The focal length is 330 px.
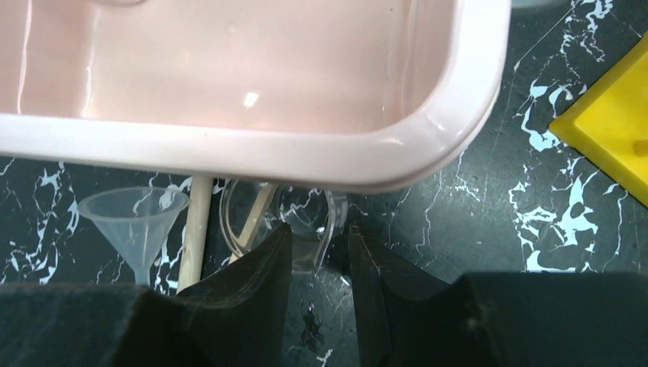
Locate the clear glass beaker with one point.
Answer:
(279, 222)

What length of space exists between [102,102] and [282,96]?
149 millimetres

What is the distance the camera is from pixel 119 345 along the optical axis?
30 mm

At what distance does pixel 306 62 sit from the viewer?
8.94 inches

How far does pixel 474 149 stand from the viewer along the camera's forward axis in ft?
0.671

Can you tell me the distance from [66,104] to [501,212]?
31.7 centimetres

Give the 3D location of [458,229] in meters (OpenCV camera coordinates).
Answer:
(0.083, 0.027, 0.205)

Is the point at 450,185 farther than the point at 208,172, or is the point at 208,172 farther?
the point at 450,185

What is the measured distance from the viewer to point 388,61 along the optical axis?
0.217m

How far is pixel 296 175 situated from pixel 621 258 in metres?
0.212

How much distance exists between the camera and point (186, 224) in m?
0.232

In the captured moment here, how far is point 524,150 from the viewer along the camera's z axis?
0.199 m

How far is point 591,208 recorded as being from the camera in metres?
0.191

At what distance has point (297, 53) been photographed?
0.750ft

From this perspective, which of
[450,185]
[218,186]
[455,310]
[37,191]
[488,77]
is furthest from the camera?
[37,191]

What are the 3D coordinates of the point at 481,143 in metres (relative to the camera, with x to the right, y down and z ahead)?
(0.097, -0.027, 0.204)

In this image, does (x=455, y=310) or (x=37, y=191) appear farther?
(x=37, y=191)

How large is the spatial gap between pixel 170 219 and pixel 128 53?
0.138 metres
